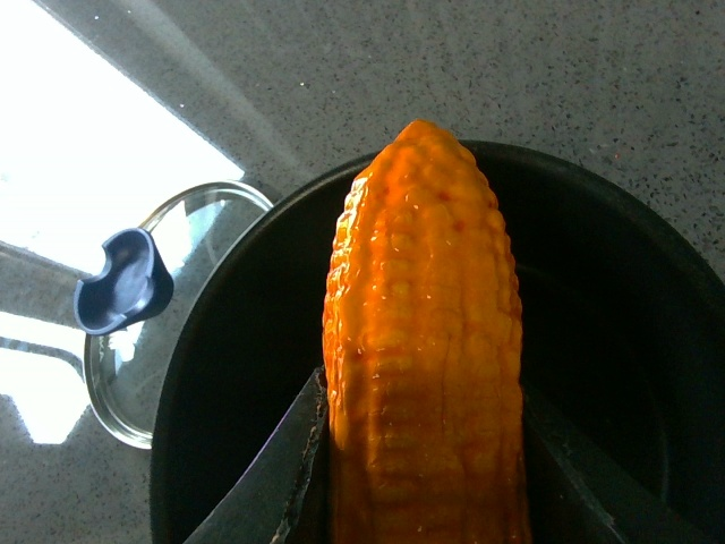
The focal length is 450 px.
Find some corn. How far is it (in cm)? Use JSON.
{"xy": [421, 320], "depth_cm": 7.6}
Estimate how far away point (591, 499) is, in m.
0.063
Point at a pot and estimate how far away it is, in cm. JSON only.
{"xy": [240, 345], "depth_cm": 18.4}
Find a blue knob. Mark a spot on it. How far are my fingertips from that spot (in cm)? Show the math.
Where the fingertips would meet: pixel (398, 378), depth: about 10.0 cm
Blue knob: pixel (131, 289), depth: about 24.9 cm
Ahead = object depth - fingertip depth = 24.9 - 10.0 = 14.9 cm
Right of the fingertips: about -13.6 cm
Down from the fingertips: about -1.6 cm
Total distance = sqrt(ahead^2 + right^2 + down^2) = sqrt(14.9^2 + (-13.6)^2 + (-1.6)^2) = 20.2 cm
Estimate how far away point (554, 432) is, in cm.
7.4
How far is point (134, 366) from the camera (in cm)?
30.1
